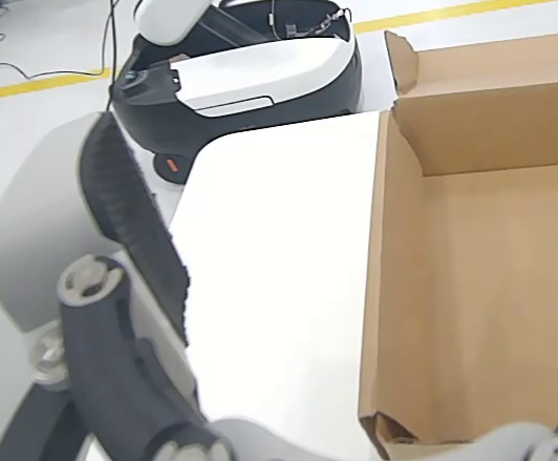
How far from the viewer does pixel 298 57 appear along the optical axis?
1.334 meters

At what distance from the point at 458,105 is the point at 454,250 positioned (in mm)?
104

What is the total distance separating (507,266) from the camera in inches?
12.00

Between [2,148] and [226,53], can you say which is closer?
[226,53]

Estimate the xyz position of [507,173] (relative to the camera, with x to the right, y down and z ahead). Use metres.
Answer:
(0.168, -0.039, 0.351)

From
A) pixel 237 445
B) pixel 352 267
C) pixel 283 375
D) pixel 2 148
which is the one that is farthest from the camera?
pixel 2 148

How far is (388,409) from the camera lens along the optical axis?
0.223 m

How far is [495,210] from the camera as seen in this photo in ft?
1.096

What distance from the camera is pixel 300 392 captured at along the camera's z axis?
0.318 metres

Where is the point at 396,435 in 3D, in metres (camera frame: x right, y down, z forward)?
(0.051, 0.087, 0.224)

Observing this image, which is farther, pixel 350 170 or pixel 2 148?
pixel 2 148

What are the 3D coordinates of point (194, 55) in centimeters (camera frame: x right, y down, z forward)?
(-25.5, -51.6, 148.7)

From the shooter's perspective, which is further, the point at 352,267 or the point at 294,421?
the point at 352,267

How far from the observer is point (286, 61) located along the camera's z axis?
1.331m

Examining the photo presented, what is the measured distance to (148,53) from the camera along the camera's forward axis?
4.931 feet

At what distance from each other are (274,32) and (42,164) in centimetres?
157.5

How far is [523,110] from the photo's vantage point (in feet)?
1.070

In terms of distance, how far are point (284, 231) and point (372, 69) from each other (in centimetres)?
152.0

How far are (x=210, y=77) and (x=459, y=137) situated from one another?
111.0 cm

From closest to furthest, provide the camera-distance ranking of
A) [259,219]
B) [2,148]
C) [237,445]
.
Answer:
[237,445] → [259,219] → [2,148]

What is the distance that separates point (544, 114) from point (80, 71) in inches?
97.12

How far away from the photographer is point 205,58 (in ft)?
4.635

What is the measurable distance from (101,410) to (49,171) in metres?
0.047
